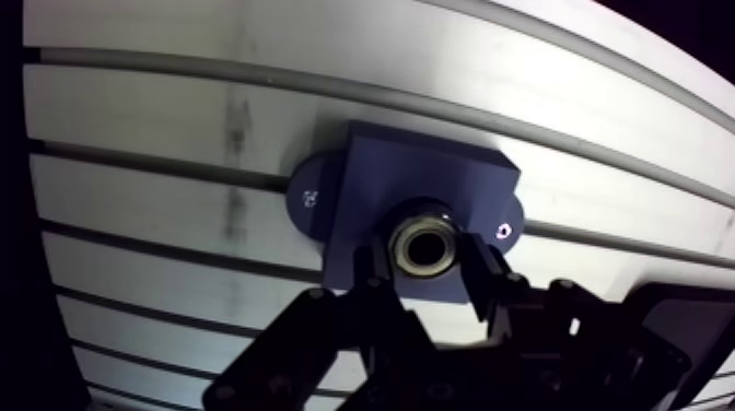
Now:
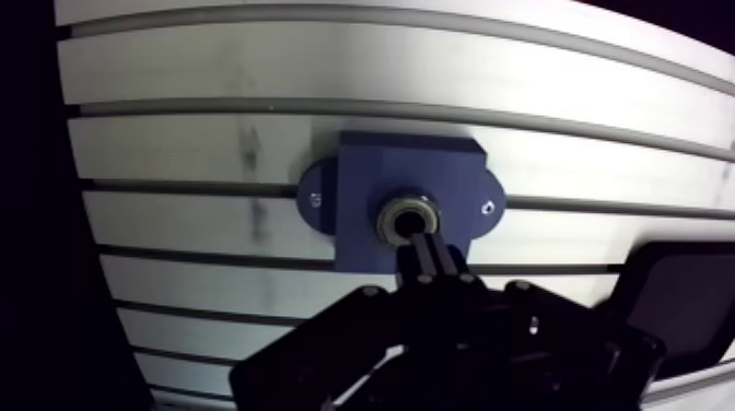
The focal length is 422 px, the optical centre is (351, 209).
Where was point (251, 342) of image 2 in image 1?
[210, 352]
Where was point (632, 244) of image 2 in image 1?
[633, 283]
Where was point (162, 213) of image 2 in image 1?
[121, 192]
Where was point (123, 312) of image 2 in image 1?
[63, 299]
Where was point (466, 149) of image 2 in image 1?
[498, 162]
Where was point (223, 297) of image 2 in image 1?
[181, 298]
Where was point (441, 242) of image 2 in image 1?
moved
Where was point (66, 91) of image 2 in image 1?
[26, 29]
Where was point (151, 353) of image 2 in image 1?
[92, 349]
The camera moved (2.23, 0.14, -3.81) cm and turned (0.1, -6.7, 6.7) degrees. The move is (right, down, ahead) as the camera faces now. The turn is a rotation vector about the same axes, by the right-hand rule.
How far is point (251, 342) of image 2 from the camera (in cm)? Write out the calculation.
Same point in image 1: (210, 352)
Lens distortion: too large to triangulate
Estimated depth: about 29.5 cm
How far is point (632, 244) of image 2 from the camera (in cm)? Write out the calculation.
Same point in image 1: (633, 283)
Lens distortion: too large to triangulate
Estimated depth: about 25.6 cm
